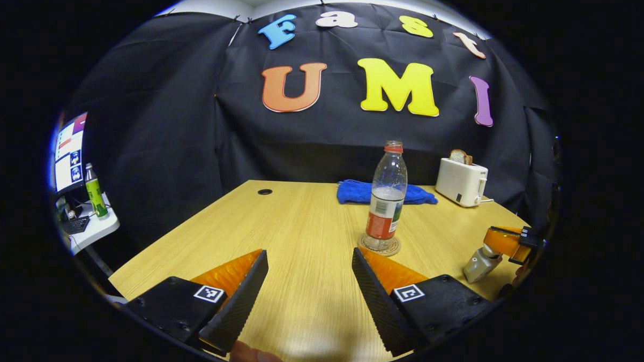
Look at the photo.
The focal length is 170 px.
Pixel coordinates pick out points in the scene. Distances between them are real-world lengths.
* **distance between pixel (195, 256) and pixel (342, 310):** 27cm.
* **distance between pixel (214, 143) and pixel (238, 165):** 17cm.
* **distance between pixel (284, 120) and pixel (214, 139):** 33cm.
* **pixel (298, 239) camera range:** 32cm.
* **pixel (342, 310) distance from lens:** 16cm.
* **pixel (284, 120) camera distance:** 65cm.
